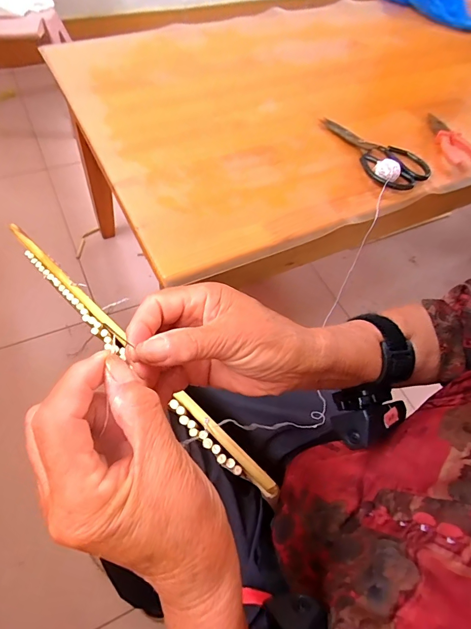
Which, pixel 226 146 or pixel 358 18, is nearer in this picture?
pixel 226 146

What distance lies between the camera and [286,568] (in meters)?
0.32

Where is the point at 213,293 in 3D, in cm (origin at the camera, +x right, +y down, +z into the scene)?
(-1.5, -1.2, 23.4)

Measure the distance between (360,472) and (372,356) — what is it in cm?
14.0

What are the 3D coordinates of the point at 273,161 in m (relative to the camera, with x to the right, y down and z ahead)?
(0.056, -0.233, 0.595)

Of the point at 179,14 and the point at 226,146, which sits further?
the point at 179,14

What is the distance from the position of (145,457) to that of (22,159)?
4.281 feet

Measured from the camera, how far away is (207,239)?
1.596ft

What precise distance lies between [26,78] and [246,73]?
3.209 ft

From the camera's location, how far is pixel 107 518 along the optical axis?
0.450 feet

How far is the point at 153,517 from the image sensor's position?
14.5 centimetres

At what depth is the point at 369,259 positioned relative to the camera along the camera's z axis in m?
1.08

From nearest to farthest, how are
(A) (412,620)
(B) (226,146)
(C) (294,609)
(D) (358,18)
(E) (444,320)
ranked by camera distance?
(A) (412,620) < (C) (294,609) < (E) (444,320) < (B) (226,146) < (D) (358,18)

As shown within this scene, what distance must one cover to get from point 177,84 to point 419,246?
0.79 m

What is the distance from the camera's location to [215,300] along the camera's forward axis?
0.23 metres

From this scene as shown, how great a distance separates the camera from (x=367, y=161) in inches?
23.42

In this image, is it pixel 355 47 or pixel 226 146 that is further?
pixel 355 47

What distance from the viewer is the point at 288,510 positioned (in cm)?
35.4

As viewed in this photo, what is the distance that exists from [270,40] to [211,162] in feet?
1.25

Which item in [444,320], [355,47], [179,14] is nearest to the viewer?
[444,320]

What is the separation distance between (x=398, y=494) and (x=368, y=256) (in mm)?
888

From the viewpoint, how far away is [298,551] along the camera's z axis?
322mm

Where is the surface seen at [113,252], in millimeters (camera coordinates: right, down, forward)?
(-342, -168, 1025)
